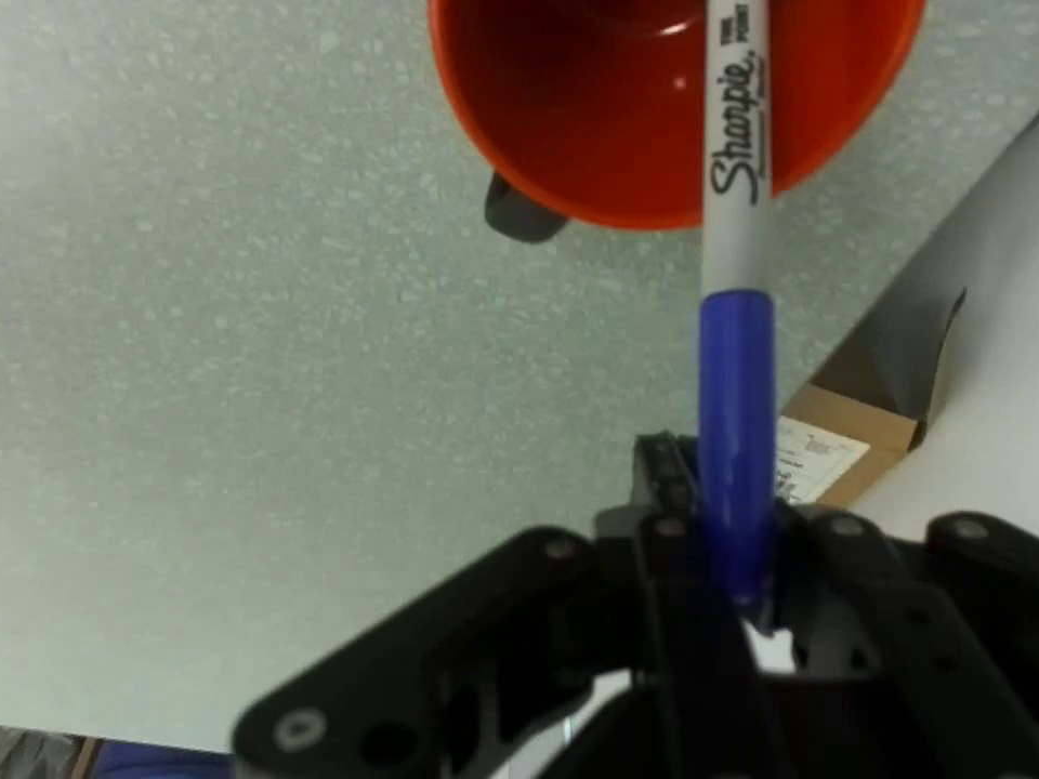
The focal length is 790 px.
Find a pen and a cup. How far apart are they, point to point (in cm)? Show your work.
Pen: at (734, 309), depth: about 13.5 cm
Cup: at (570, 74), depth: about 19.6 cm
Offset in the image plane: about 6.9 cm
Depth offset = 19.6 - 13.5 = 6.1 cm
Distance = sqrt(offset in the image plane^2 + depth offset^2) = sqrt(6.9^2 + 6.1^2) = 9.2 cm
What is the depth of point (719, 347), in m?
0.14
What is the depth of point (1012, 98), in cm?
23.4
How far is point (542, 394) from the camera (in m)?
0.34
